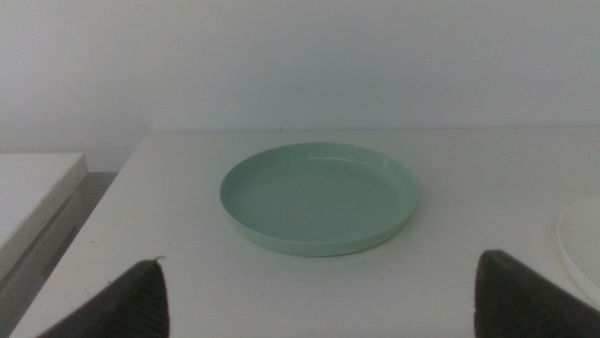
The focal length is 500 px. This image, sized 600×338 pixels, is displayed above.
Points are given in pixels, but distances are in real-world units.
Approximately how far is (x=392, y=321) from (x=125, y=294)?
0.275m

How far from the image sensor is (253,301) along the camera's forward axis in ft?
1.198

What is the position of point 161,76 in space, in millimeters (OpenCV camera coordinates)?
(-165, -110, 607)

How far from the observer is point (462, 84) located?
60.5 cm

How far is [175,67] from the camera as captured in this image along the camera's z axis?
23.68 inches

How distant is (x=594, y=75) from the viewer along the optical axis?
23.49 inches

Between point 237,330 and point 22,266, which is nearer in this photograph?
point 237,330

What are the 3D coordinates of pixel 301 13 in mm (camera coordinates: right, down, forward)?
(1, -174, 568)

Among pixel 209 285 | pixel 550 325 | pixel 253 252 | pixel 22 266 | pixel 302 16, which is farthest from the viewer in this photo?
pixel 302 16

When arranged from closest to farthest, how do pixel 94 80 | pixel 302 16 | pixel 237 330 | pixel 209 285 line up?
pixel 237 330
pixel 209 285
pixel 302 16
pixel 94 80

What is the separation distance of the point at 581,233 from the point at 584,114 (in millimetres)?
261

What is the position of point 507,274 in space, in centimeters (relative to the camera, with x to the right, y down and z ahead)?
(4.2, 2.1, 10.1)

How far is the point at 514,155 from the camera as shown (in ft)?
1.826

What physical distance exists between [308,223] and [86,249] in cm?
18.7

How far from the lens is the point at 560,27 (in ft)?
1.871

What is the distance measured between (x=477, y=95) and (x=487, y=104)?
18 millimetres

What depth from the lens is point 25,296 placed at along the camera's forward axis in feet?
1.463

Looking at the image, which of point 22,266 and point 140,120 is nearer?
point 22,266

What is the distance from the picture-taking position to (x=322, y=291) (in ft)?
1.222

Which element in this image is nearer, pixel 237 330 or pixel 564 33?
pixel 237 330

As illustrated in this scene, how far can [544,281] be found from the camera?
9.9 centimetres

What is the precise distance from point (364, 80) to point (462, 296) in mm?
315

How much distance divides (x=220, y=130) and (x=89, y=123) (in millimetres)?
162
